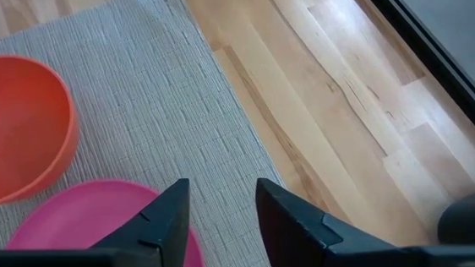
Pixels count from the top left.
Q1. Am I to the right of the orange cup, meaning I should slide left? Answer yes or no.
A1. yes

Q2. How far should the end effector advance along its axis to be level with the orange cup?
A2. 194 millimeters

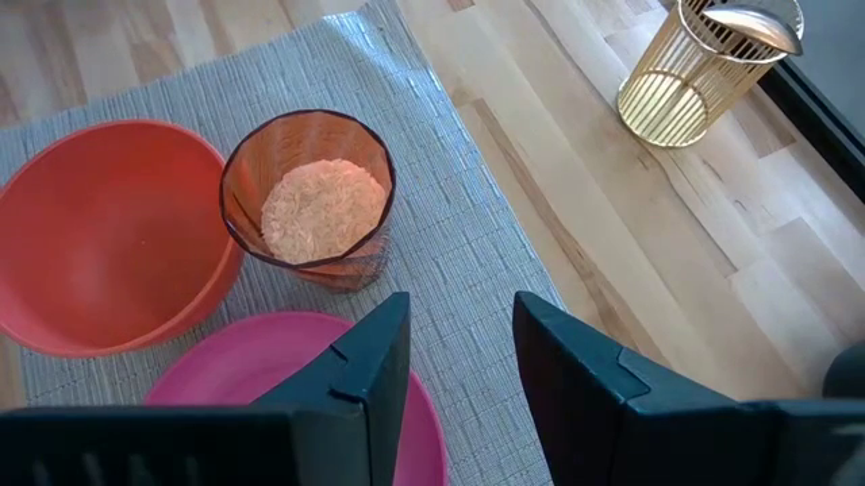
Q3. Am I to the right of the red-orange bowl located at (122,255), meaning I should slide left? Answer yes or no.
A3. yes

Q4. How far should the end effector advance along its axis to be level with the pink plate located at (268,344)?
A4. 156 millimeters

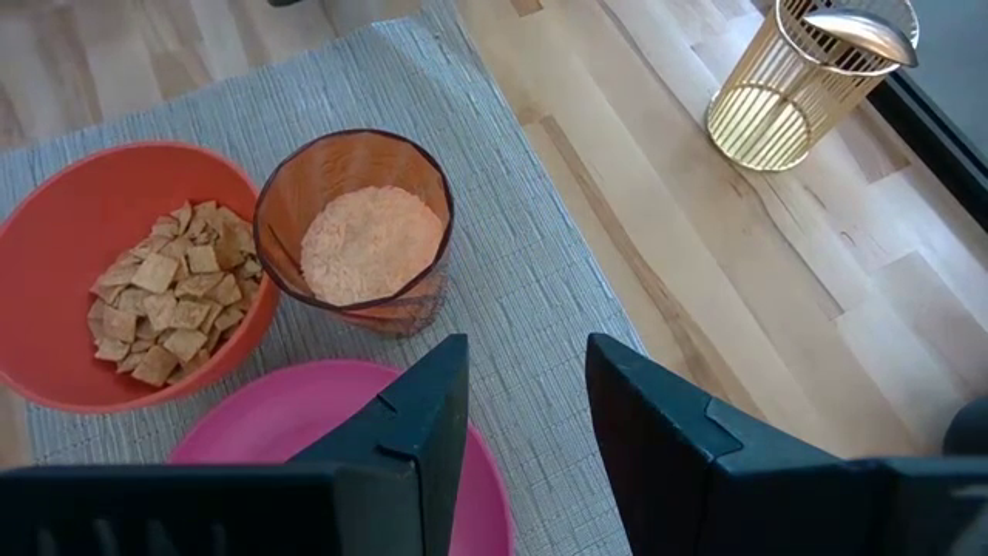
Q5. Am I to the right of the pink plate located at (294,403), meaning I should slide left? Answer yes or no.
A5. yes

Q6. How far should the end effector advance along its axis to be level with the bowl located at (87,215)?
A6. 189 millimeters

